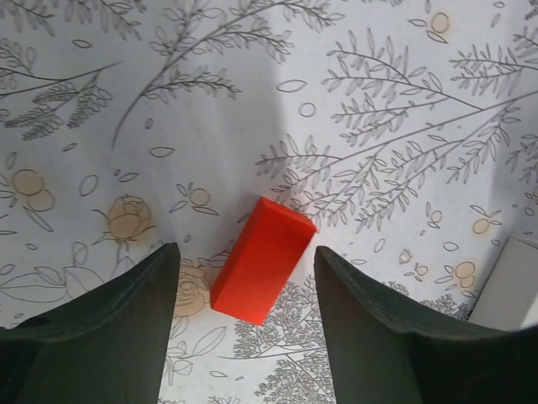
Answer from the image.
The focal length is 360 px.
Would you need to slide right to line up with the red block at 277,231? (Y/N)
Y
